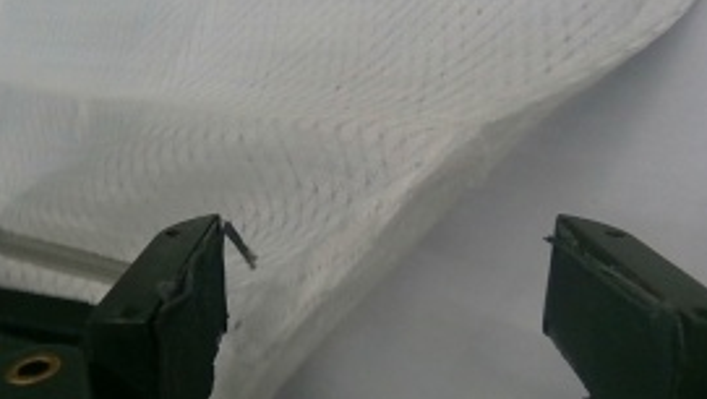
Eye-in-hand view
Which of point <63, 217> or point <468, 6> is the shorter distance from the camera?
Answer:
point <468, 6>
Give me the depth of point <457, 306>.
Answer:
16.1 centimetres
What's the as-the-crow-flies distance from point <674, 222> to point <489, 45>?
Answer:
8.0 centimetres
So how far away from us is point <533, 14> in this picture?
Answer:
18.7 centimetres
